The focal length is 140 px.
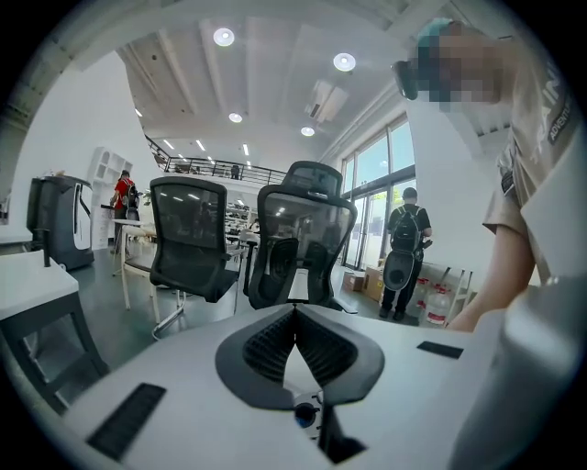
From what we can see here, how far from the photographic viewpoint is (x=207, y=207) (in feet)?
1.876

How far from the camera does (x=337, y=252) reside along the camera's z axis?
75.5 centimetres

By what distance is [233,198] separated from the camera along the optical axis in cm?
547.8

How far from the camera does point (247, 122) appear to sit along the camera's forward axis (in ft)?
14.997

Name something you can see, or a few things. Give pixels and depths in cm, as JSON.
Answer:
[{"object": "backpack", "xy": [404, 247], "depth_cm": 125.7}]

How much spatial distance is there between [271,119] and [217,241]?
6309 mm

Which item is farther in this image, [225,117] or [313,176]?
[225,117]

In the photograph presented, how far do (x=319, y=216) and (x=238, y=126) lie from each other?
6.357 metres

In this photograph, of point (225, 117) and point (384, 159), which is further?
point (225, 117)

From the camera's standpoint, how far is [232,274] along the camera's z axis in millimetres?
976

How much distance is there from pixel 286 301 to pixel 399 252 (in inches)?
54.32

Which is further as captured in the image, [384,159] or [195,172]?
[195,172]

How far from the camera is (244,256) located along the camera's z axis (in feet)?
3.283

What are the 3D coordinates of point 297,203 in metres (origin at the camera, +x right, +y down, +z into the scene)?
(0.025, -0.156, 0.631)

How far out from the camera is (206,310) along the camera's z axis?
1.049m

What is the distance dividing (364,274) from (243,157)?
5965mm

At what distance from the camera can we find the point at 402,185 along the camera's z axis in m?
2.639

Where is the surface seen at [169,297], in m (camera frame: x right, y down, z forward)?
(-1.216, 0.604, 1.032)
